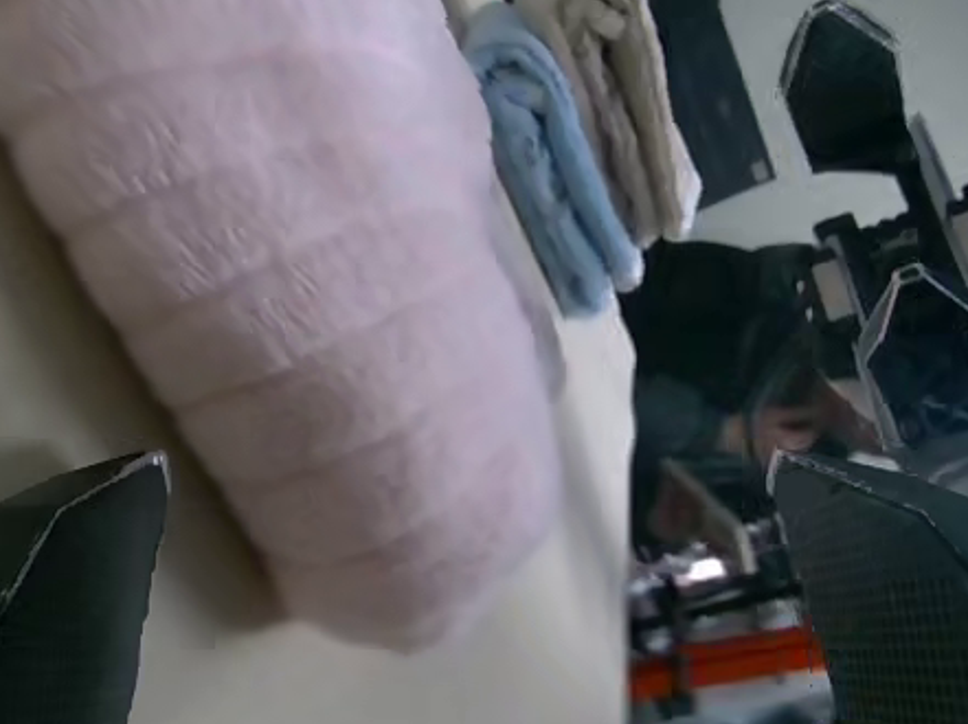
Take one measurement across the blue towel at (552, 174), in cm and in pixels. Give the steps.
Real size ≈ 16.5 cm
Opposite edges: (482, 9), (607, 302)
Apparent size = √((607 − 482)² + (302 − 9)²) = 319 px
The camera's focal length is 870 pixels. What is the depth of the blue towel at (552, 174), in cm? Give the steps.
Distance = focal length × real size ÷ apparent size = 870 × 16.5 ÷ 319 = 45.0 cm
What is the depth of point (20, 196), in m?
0.10
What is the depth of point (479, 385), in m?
0.11
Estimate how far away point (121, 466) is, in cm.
8.8
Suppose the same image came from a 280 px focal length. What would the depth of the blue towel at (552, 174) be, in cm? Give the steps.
Distance = focal length × real size ÷ apparent size = 280 × 16.5 ÷ 319 = 14.5 cm
